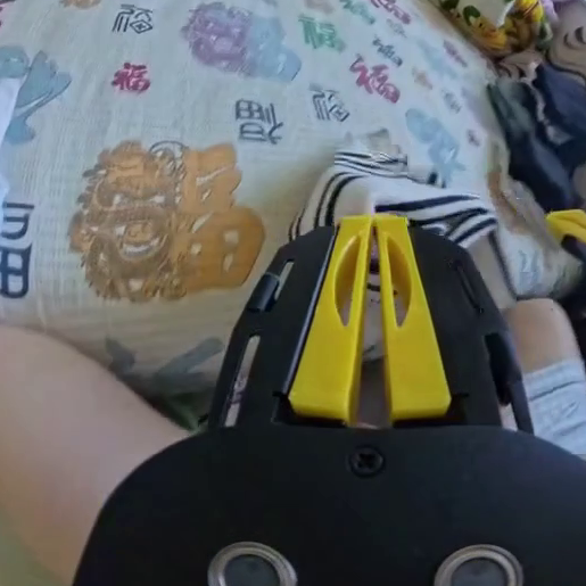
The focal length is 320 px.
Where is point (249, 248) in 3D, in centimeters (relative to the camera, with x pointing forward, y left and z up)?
(39.9, 5.4, 5.3)

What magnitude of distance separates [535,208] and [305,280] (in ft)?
3.020

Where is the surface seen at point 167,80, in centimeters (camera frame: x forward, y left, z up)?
(38.8, 20.2, 28.8)

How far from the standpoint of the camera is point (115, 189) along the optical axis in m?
0.340

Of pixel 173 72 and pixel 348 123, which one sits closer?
pixel 173 72

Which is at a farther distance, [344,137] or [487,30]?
[487,30]

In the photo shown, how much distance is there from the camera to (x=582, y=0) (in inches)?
27.85

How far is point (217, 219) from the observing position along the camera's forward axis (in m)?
0.390

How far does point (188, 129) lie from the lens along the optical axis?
393mm

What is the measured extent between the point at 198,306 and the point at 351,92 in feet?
1.617

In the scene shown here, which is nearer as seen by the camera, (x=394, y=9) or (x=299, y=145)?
(x=299, y=145)

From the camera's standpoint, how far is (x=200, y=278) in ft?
1.211

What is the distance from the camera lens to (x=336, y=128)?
19.89 inches

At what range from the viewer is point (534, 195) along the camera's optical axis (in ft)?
2.198

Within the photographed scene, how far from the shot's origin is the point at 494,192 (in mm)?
681

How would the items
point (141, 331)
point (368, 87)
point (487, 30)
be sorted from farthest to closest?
point (487, 30) > point (368, 87) > point (141, 331)

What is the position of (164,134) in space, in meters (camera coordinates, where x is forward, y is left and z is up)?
(0.377, 0.179, 0.192)

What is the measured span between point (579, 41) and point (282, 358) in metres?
1.822

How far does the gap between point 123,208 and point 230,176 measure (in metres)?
0.143

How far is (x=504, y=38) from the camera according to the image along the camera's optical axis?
0.972 meters

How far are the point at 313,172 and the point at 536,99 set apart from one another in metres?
1.019

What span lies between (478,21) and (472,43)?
164 millimetres

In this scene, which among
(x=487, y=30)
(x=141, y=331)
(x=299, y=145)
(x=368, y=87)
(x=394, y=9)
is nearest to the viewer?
(x=141, y=331)
